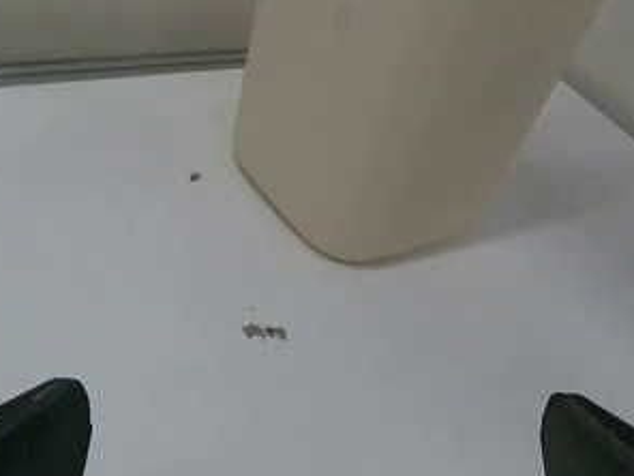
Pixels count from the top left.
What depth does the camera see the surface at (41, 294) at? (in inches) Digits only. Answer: 21.1
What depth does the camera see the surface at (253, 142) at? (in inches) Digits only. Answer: 26.0
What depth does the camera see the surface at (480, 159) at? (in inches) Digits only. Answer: 24.4
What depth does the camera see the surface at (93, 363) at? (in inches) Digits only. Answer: 19.8
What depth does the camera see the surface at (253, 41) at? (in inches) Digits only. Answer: 24.6
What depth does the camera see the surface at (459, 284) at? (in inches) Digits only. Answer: 25.7
